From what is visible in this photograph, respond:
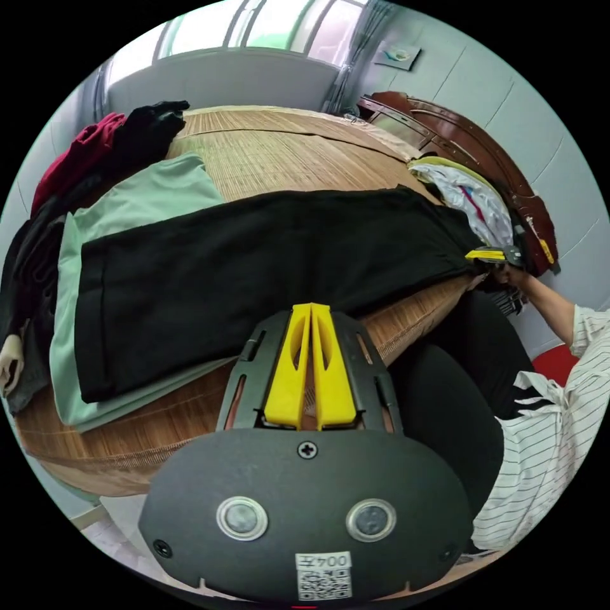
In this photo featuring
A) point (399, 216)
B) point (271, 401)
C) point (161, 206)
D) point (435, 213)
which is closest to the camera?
point (271, 401)

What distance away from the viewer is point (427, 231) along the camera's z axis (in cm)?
37.8

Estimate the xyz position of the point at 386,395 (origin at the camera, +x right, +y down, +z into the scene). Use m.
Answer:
(0.035, 0.037, 0.068)

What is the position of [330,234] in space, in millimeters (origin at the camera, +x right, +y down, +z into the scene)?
(37, -120, 264)

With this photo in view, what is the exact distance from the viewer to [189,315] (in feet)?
0.520

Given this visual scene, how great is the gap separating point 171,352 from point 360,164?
2.531 feet

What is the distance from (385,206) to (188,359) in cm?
46.7

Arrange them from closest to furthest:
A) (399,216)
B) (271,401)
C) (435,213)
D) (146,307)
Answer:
(271,401) < (146,307) < (399,216) < (435,213)

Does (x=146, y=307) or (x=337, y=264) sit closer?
(x=146, y=307)

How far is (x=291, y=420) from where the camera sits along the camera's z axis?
60mm

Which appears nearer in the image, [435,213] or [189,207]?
[189,207]

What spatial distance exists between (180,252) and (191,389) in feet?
0.520

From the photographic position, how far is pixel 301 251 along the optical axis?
9.18 inches

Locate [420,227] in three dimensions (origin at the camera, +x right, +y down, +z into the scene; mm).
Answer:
(294, -215, 377)

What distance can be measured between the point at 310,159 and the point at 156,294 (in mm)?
539

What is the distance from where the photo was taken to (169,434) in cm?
12.1

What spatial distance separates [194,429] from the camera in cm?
13.2

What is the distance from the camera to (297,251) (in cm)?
23.0

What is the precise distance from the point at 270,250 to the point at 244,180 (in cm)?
23.1

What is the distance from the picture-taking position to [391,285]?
24.6 centimetres

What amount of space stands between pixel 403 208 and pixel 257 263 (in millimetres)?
422

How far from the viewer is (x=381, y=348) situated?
0.220 meters
